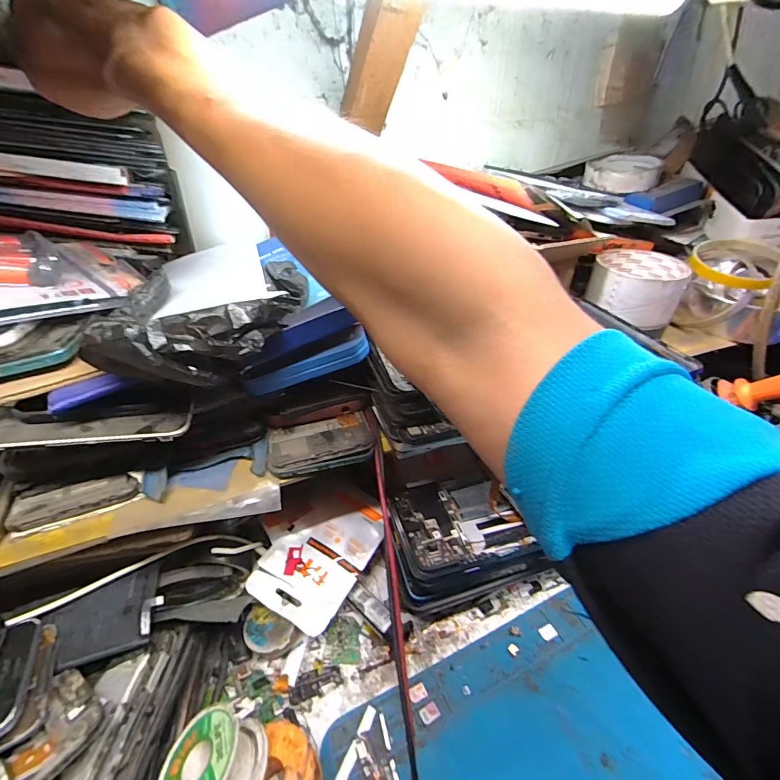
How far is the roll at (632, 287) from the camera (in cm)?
39.0
